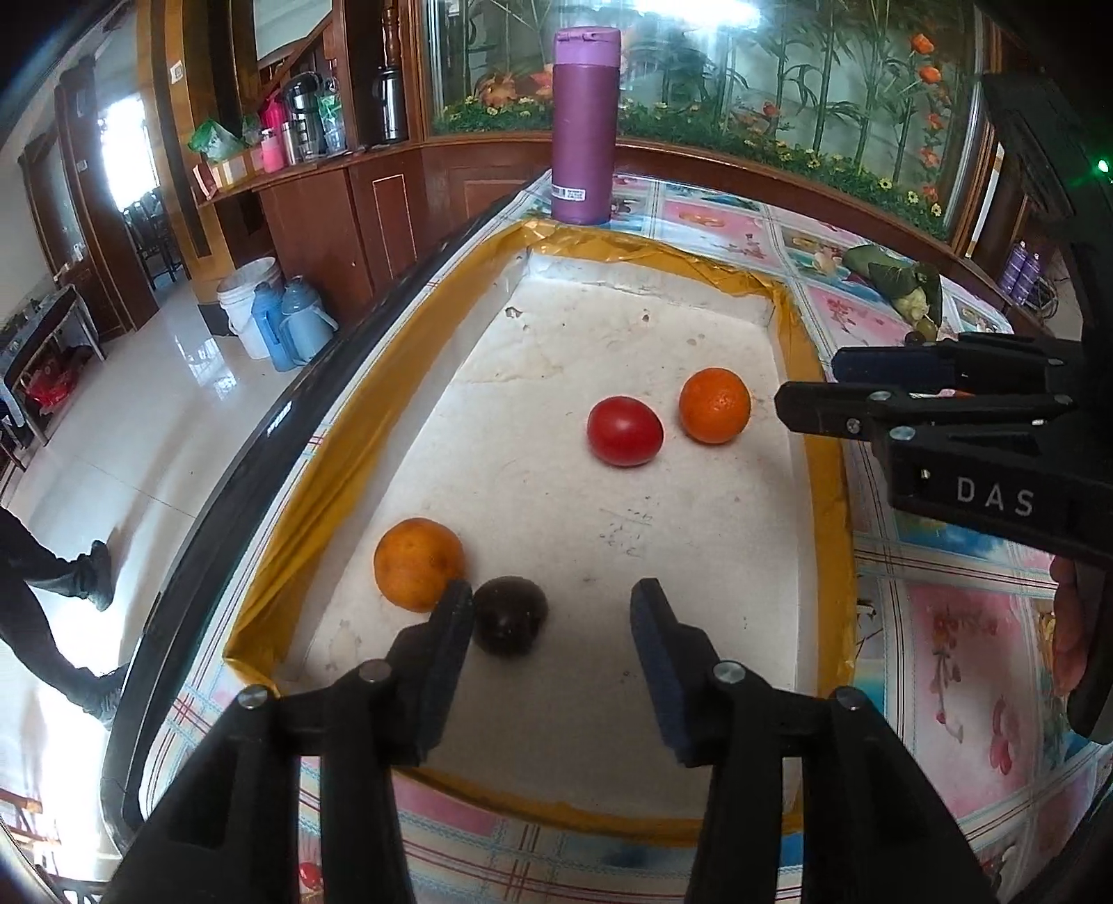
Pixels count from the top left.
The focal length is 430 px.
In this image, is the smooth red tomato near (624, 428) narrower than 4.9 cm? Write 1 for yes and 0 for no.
1

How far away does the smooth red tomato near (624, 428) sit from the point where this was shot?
17.1 cm

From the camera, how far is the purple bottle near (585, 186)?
34.4 cm

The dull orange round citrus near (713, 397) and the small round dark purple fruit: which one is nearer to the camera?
the small round dark purple fruit

